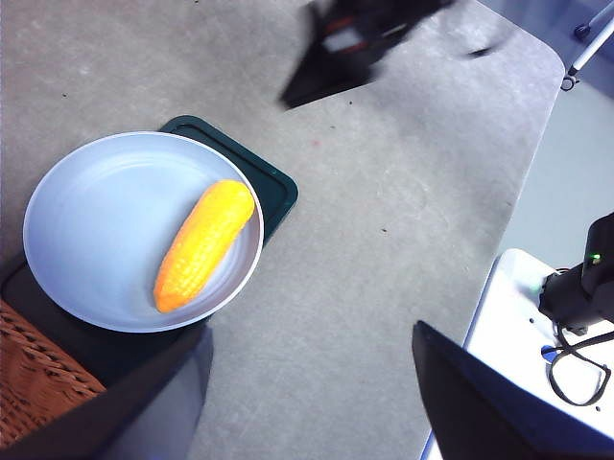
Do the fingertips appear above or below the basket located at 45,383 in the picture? The fingertips appear above the basket located at 45,383 in the picture.
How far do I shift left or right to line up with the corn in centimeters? Should be 9.6 centimetres to the left.
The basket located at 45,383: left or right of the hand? Left, no doubt.
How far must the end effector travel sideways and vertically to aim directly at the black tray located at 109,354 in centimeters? 17.1 centimetres to the left and 15.3 centimetres down to line up with the black tray located at 109,354.
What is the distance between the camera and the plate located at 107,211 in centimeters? Its depth is about 41.8 centimetres.
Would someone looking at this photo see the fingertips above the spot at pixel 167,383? Yes.
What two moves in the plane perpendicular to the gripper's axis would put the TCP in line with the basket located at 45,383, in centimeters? To line the gripper up with the basket located at 45,383 in its own frame, it should move 18.8 centimetres to the left and 13.6 centimetres down.
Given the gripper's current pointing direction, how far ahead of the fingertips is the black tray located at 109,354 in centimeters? It's 20.0 centimetres.
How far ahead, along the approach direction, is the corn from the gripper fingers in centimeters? 25.8 centimetres forward.
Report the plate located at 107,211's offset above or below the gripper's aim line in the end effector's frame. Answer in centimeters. For the arm to point straight at the plate located at 107,211, its up/down shift in the tool frame is 5.8 centimetres down.
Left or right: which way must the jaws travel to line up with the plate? Easy: left.
